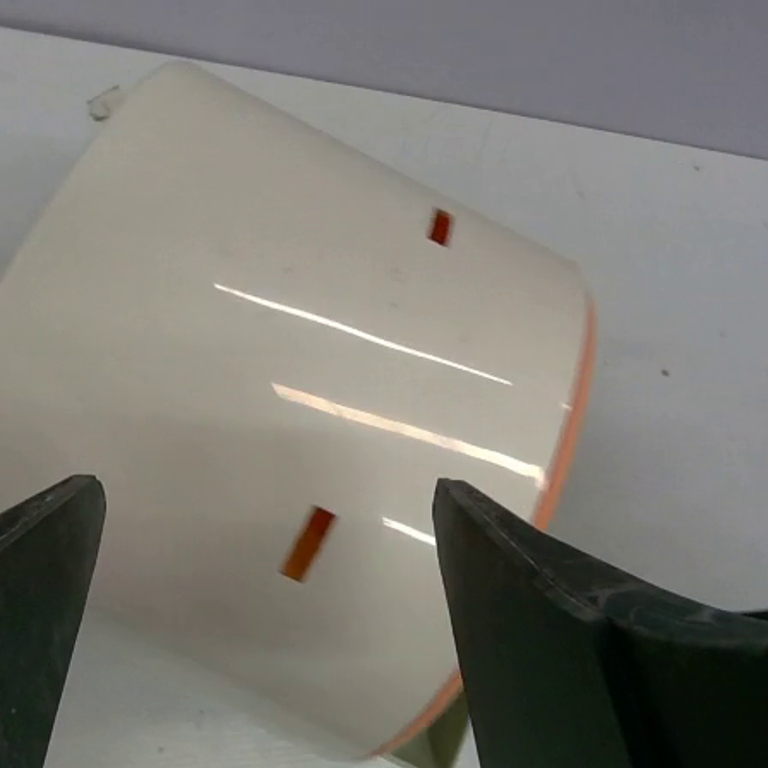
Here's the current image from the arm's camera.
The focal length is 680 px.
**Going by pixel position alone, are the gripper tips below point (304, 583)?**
no

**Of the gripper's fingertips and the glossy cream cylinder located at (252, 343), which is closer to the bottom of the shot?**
the gripper's fingertips

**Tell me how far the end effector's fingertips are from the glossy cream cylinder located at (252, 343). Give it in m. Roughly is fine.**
0.05 m

